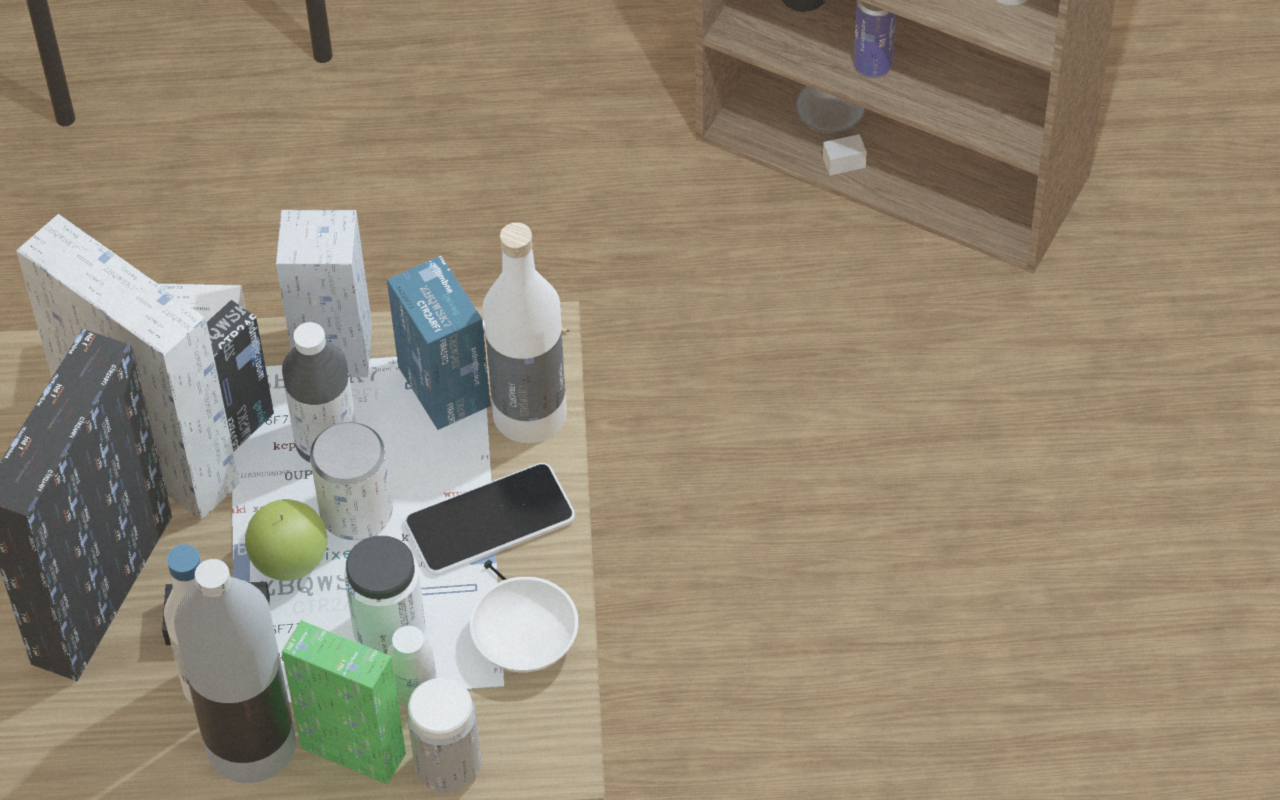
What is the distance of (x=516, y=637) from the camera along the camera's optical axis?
3.382 metres

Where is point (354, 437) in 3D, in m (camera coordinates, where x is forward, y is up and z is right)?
(3.392, -0.037, -0.281)

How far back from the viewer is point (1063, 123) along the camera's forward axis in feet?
14.859

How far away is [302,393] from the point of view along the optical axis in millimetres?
3401

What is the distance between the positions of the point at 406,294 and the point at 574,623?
372 millimetres

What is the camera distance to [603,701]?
436.5 cm

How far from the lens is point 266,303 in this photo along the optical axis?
15.519 feet

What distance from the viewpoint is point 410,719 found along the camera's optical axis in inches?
126.65

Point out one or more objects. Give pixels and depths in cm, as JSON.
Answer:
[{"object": "box", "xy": [439, 342], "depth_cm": 341.0}, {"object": "bottle", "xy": [524, 345], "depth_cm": 337.8}]

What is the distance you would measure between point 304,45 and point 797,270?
32.21 inches

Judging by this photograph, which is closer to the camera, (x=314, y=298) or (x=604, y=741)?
(x=314, y=298)

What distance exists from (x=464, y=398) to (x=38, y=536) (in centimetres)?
52.5

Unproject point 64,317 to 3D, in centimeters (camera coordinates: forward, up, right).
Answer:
(334.2, 8.0, -55.9)

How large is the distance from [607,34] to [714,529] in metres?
0.865

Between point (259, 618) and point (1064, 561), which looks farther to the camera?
point (1064, 561)

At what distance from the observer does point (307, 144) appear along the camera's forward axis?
488.8cm

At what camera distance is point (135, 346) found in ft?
10.717

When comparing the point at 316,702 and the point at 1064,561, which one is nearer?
the point at 316,702
